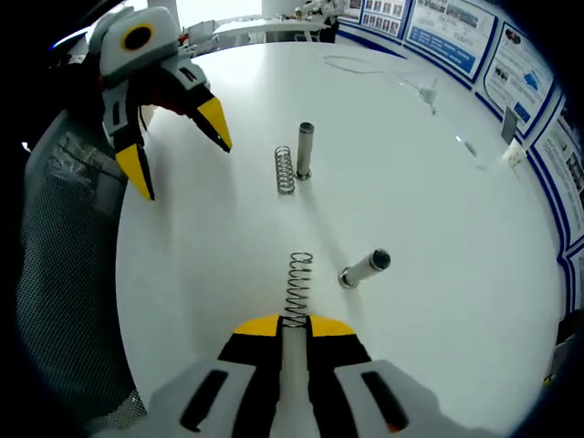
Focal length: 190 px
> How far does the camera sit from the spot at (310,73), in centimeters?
30.8 cm
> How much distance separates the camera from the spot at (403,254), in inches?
6.0 in
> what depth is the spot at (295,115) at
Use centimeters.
22.9 cm
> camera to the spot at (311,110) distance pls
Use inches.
9.3 in
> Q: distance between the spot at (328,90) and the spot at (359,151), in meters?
0.162 m
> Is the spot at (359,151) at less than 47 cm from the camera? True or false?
true
